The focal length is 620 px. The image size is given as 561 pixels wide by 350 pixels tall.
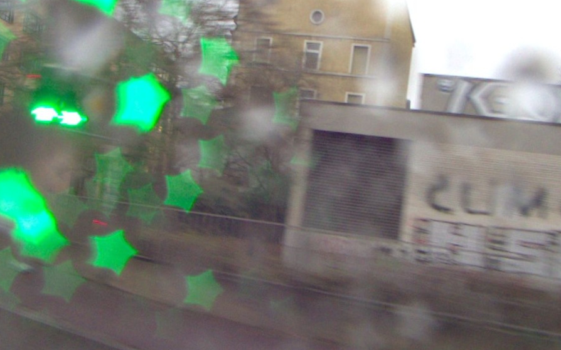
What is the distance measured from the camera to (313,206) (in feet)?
62.9

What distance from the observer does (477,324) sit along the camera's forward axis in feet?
23.8

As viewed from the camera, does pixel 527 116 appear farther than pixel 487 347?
Yes

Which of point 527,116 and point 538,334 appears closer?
point 538,334

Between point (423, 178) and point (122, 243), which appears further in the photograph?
point (423, 178)

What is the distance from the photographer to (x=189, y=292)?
902cm

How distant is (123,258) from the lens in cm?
985

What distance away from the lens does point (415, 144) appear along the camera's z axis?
18402 millimetres

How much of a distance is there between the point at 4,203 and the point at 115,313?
6.72m

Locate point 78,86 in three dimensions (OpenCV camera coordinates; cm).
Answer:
(-302, -126, 936)

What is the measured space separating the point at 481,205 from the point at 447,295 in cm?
1064

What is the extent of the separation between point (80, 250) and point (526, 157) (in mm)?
12793

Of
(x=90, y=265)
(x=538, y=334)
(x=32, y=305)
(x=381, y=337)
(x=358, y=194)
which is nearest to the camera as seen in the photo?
(x=538, y=334)

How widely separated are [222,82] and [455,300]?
6.30 metres

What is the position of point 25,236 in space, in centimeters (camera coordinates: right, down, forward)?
(-432, 101, 1041)

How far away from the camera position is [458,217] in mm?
17971

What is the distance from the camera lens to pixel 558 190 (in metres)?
17.5

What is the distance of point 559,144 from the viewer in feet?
57.8

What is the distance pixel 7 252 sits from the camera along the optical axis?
12.5m

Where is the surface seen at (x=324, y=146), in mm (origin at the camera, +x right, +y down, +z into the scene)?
(1370, -831, 19296)

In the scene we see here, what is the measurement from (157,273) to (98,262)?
1213 millimetres

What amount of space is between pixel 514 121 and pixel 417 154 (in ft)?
9.30

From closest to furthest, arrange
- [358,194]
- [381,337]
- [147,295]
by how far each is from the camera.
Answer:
[381,337]
[147,295]
[358,194]
